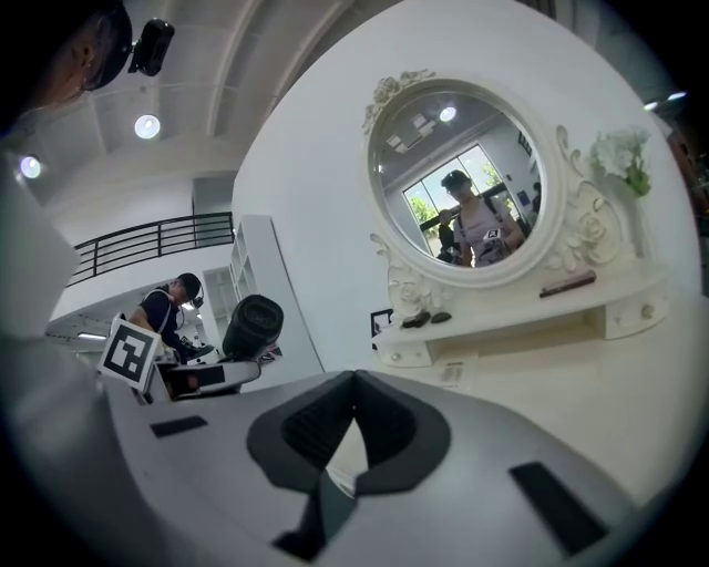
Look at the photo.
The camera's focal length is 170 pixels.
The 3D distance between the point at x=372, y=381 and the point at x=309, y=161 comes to 105.0 cm.
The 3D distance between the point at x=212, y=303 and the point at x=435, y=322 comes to 335.6 cm.
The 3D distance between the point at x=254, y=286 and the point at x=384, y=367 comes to 115.6 cm.
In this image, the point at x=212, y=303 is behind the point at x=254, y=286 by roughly 119.0 cm.
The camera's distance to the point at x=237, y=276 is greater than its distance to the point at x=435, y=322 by 110.9 cm.
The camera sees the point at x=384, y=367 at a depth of 48.1 cm.
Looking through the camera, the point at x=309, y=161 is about 78.6 cm away.
